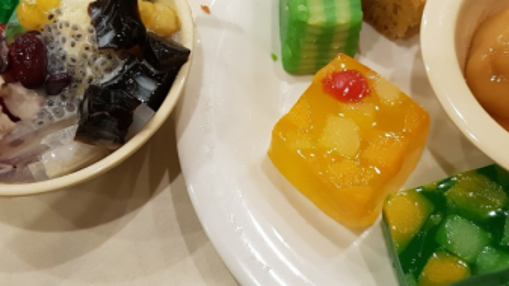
How far is the orange jelly square from where the picture was taken (metres)? -> 0.214 m.
how far away is the green jelly with fruit from the camera in this shot
(in metres) -> 0.200 m.
Give me the range from the camera to pixel [370, 158]. (in metres) -> 0.211 m.
How far is it from the green jelly with fruit located at [462, 235] over to the orange jelly square located at [349, 141] (metres)? -> 0.043 m.
In this image, is pixel [150, 49] over 0.5 m away from the camera? Return a boolean. -> False
Depth of pixel [58, 5] from the viewer (metres)? -> 0.216 m.
